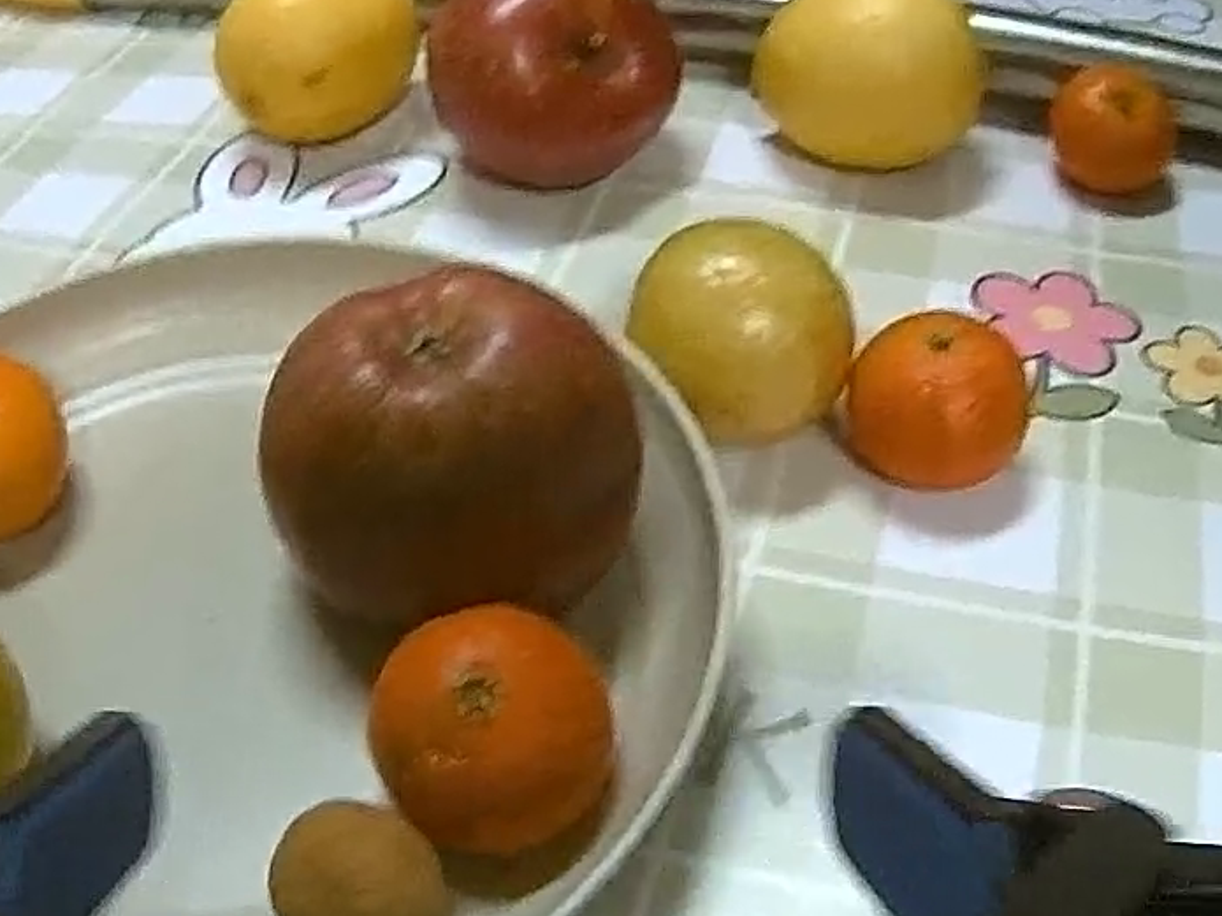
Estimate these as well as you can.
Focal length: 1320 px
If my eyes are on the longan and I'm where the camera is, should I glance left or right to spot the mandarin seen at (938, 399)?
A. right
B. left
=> A
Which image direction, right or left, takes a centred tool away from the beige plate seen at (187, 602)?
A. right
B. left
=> A
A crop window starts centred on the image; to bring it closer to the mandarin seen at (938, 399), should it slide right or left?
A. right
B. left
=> A
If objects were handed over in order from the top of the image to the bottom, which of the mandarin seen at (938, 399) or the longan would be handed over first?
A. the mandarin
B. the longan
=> A
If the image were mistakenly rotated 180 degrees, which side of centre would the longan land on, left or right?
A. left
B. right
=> B
